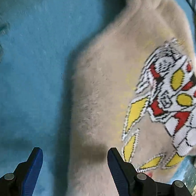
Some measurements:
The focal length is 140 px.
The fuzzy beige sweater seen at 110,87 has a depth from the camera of 15 cm.
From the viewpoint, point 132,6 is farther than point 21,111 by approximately 4 cm.
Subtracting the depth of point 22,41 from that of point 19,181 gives -5 cm.
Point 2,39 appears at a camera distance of 10 cm.
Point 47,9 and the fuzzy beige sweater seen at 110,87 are 11 cm apart.
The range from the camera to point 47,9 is 12 cm.
